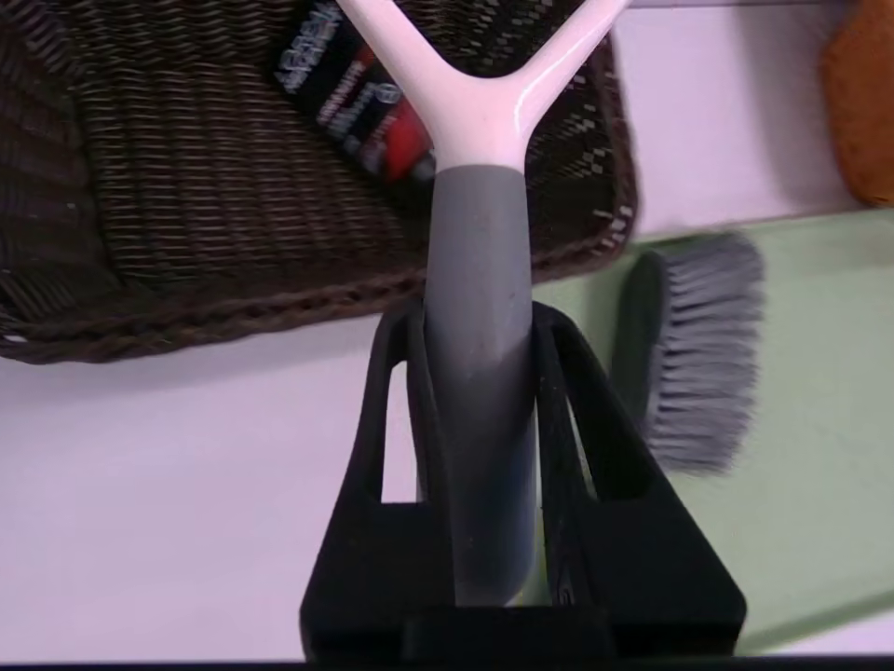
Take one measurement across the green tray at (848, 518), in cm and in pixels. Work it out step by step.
Physical size ≈ 26.9 cm
Edges: (768, 224), (864, 615)
Size in pixels = √((864 − 768)² + (615 − 224)²) = 403 px
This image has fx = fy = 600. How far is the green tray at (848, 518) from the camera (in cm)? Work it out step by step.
Distance = focal length × physical size ÷ size in pixels = 600 × 26.9 ÷ 403 = 40.0 cm
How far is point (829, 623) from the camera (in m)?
0.387
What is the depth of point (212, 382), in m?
0.336
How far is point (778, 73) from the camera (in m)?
0.444
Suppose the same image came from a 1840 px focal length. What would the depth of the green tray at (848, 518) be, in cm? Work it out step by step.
Distance = focal length × physical size ÷ size in pixels = 1840 × 26.9 ÷ 403 = 122.8 cm
